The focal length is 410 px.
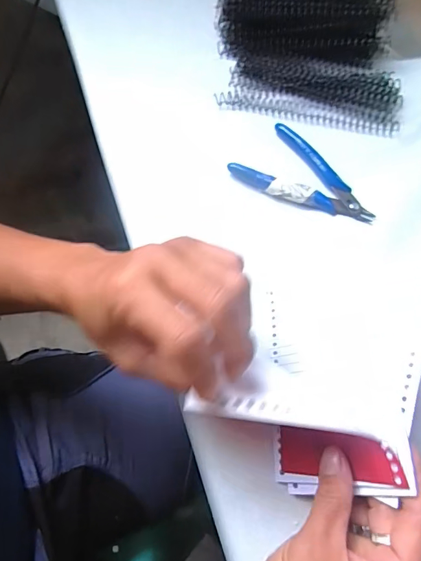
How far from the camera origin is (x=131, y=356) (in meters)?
0.212

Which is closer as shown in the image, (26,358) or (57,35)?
(26,358)

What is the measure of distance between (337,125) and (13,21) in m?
0.668

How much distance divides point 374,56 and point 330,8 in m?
0.064

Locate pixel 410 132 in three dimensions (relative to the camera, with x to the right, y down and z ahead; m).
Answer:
(0.185, -0.137, 0.382)

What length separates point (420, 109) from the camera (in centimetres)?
39.0

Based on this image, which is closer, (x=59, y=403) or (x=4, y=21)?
(x=59, y=403)

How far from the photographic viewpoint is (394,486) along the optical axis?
8.46 inches

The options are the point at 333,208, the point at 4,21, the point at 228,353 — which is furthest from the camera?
the point at 4,21

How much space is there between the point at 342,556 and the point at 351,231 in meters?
0.230

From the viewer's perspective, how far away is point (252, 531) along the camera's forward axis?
25.8 cm

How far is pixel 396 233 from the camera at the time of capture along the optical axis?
0.343 metres

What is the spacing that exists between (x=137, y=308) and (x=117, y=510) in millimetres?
312

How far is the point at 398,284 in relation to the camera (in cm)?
32.8

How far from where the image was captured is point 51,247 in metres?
0.266

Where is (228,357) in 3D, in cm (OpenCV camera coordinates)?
(0.8, 3.6, 19.1)

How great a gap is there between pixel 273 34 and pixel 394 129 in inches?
5.93

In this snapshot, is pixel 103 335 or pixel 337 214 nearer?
pixel 103 335

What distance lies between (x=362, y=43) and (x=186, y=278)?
1.164ft

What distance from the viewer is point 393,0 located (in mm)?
394

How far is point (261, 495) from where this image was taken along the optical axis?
0.868ft

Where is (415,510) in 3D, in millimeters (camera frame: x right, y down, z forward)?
(102, 115, 207)

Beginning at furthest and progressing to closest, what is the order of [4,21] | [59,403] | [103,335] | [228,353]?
[4,21] → [59,403] → [103,335] → [228,353]
